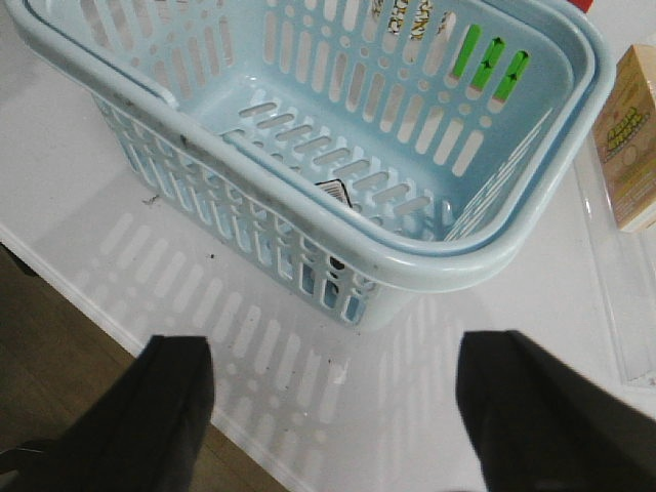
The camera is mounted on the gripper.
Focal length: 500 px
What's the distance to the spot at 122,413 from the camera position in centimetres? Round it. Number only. 8
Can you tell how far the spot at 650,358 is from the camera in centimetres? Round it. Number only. 41
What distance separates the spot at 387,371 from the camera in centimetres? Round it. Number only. 38
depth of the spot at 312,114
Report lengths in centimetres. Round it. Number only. 49
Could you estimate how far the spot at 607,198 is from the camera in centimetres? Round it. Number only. 48
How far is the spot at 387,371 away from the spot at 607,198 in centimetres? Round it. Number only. 28
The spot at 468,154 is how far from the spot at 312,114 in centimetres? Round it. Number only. 15
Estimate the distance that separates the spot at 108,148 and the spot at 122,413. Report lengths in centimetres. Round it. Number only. 42
